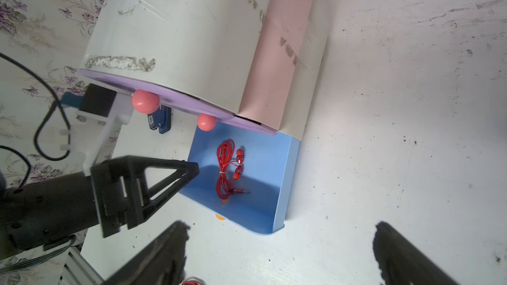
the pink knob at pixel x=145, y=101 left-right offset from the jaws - 5 inches to the left.
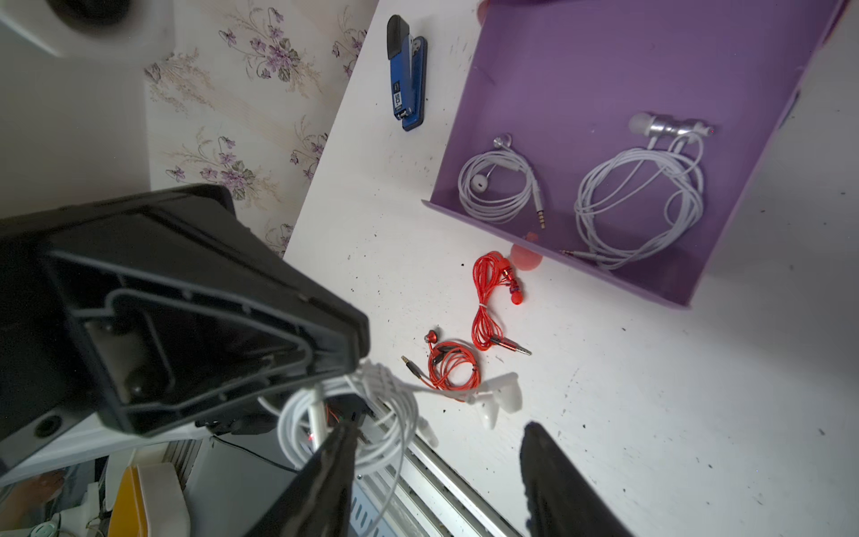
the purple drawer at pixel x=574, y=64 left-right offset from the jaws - 4 inches to the right.
